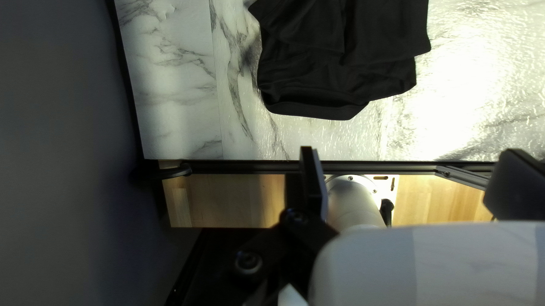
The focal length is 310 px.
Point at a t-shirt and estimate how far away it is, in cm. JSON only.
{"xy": [343, 45], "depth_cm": 48.0}
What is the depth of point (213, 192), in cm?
64.0
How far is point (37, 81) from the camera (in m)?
0.383
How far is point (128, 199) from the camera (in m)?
0.588
